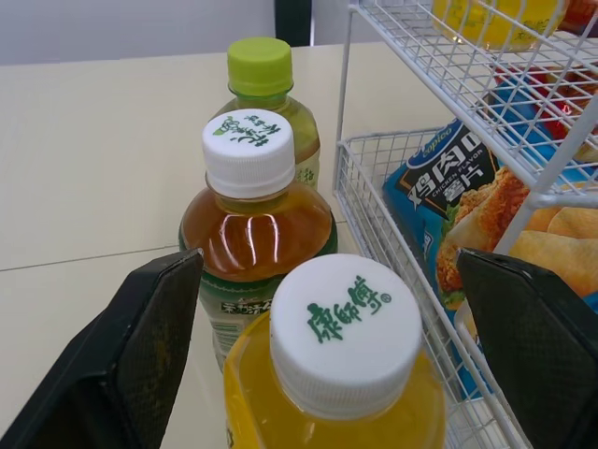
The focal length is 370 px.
From the camera, how far is the spot at column 336, row 287? Roughly is fine. Say it as you would aloud.
seventy-six millimetres
Let me check the distance from the spot at column 361, row 196 to the spot at column 336, row 287. Roughly is fine. Say it as you would aloud.
two hundred forty-one millimetres
What is the direct line distance between the spot at column 358, row 204 and the spot at column 366, row 247? Roughly is fine. Say it as you would aloud.
forty-five millimetres
What's the range from the camera to the spot at column 366, row 247? Roughly is fine. Say it as you would aloud.
two hundred eighty-one millimetres
Find the depth of the spot at column 258, row 232. Roughly is fine. Say it as you would aloud.
one hundred twenty-five millimetres
Is the spot at column 361, row 196 farther from the camera than the spot at column 284, row 144?
yep
Estimate how far from the lens the spot at column 382, row 412 is. Roughly is fine. Say it as you would aloud.
seventy-four millimetres
the depth at the spot at column 358, row 204? Roughly is fine. Say it as you would aloud.
three hundred eleven millimetres
